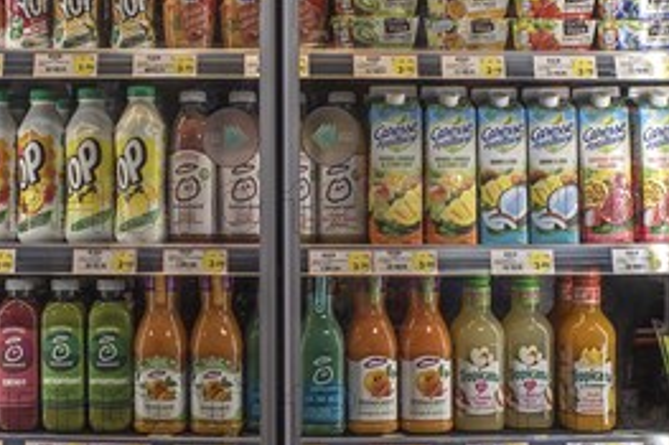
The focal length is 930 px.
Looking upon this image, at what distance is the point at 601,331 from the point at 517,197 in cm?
32

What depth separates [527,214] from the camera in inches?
77.9

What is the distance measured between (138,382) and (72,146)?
0.50 metres

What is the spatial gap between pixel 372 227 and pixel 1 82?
2.83 feet

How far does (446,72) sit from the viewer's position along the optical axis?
1789 millimetres

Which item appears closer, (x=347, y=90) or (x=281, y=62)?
(x=281, y=62)

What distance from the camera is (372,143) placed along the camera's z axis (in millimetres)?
1953

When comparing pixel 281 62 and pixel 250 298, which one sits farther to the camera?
pixel 250 298

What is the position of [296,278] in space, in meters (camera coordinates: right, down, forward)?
(-0.07, 0.10, 1.65)

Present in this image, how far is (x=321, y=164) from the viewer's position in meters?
1.94

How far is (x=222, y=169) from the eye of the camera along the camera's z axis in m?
1.91

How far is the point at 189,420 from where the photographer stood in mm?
1851

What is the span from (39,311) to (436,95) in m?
0.95

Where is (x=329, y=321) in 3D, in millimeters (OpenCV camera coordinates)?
(-13, 205, 1909)

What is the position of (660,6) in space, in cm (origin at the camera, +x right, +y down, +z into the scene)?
(67, -44, 202)

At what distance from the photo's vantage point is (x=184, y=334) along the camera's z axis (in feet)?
6.24

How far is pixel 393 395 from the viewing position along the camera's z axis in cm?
187

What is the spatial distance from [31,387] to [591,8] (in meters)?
1.39

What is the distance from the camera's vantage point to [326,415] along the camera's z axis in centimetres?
185

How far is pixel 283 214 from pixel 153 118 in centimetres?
42
